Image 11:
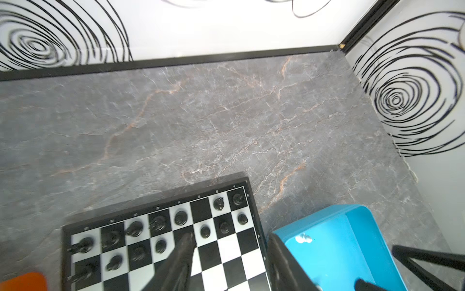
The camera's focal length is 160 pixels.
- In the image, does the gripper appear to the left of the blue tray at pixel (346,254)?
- Yes
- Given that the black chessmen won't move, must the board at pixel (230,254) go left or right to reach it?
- Left
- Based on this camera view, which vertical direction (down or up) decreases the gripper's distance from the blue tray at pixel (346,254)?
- Down
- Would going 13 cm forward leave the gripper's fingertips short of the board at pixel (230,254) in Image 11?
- No
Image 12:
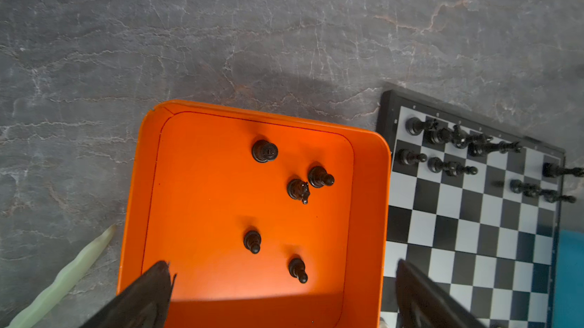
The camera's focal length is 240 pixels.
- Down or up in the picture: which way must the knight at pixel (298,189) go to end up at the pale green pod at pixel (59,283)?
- Down
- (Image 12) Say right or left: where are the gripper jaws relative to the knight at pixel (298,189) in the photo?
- Left
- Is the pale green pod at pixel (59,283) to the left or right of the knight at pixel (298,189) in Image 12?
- Left
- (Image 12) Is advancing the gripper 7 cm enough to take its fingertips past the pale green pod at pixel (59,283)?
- Yes
